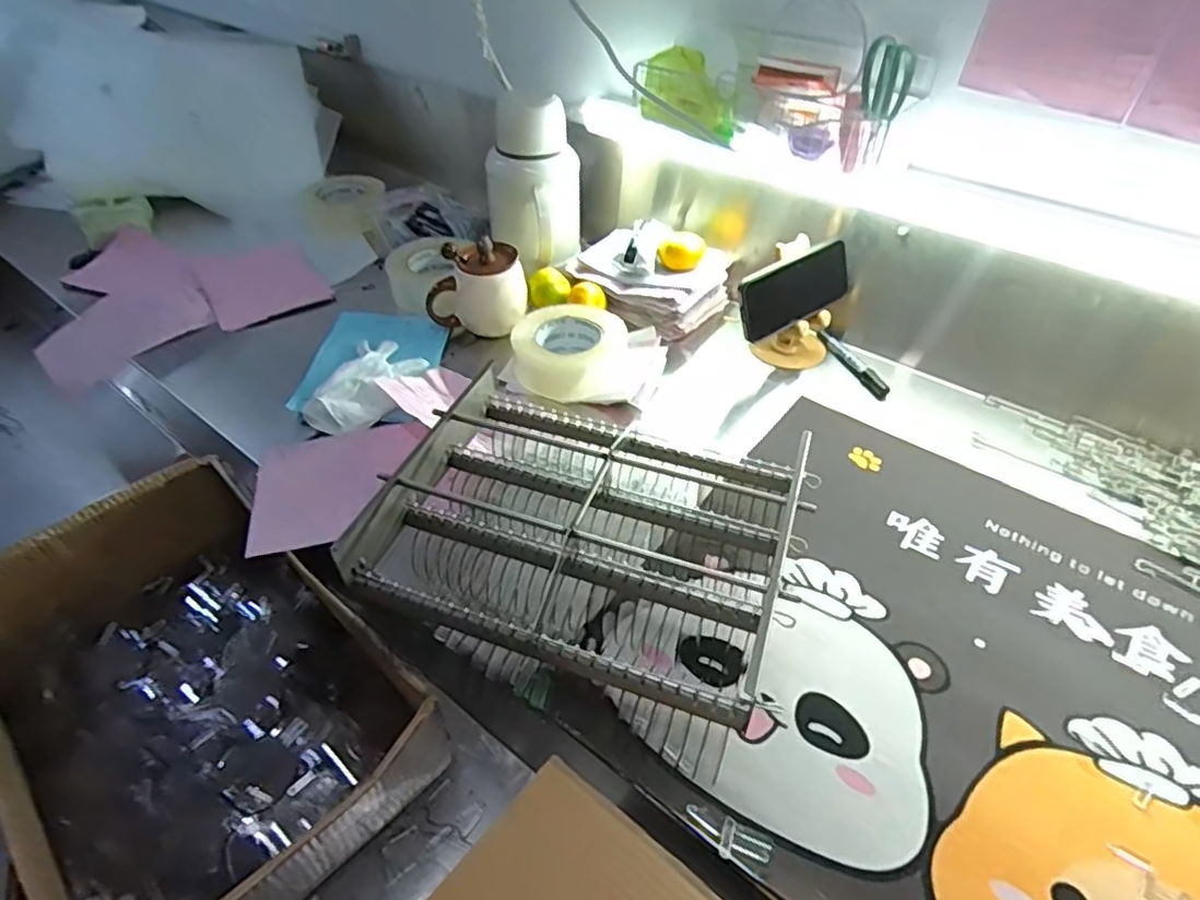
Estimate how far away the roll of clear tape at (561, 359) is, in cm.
80.1
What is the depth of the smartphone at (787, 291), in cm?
79.6
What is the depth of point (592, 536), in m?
0.499
